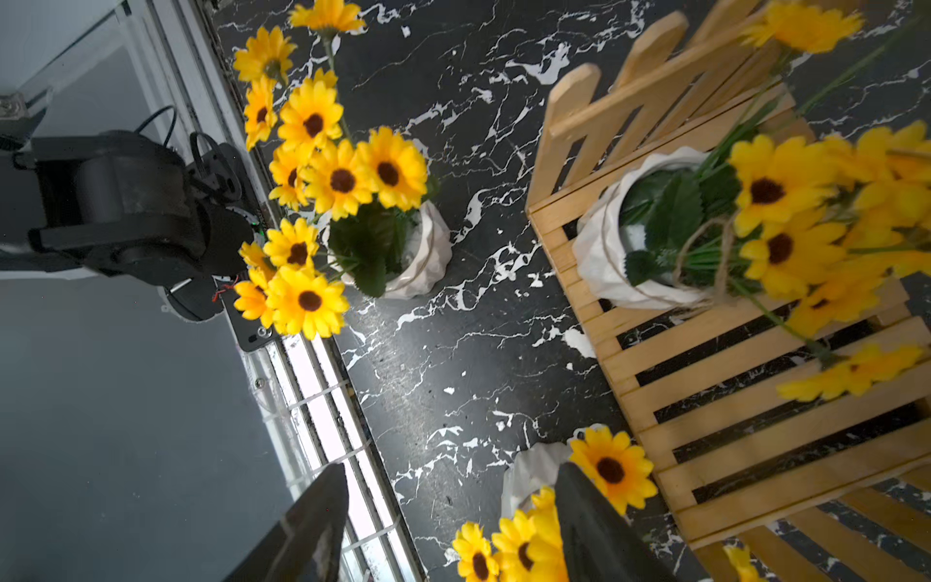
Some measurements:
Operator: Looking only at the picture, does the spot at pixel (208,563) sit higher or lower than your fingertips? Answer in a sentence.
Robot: The spot at pixel (208,563) is lower in the picture.
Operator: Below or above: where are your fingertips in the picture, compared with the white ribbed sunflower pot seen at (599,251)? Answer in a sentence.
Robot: The fingertips appear below the white ribbed sunflower pot seen at (599,251) in the picture.
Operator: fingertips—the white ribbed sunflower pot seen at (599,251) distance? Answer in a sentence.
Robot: I estimate 0.162 m.
